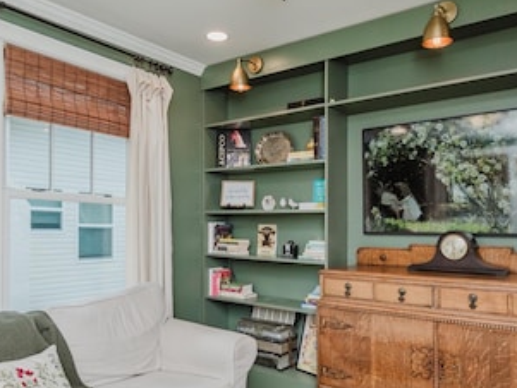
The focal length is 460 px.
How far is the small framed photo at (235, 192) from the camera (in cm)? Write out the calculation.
Edge pixels: (220, 194), (255, 194)
Physical size ≈ 29.3 cm
Size in the image = 255 - 220 = 35 px
Depth = focal length · physical size / size in the image = 460 · 29.3 / 35 = 385.1 cm
